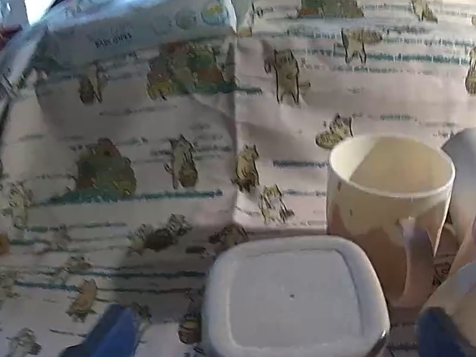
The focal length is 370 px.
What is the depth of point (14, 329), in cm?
23.3
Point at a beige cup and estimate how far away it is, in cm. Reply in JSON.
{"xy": [402, 199], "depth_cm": 19.0}
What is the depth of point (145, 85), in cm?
32.5
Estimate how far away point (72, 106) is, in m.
0.331
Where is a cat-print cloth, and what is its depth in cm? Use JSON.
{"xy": [112, 178], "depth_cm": 35.6}
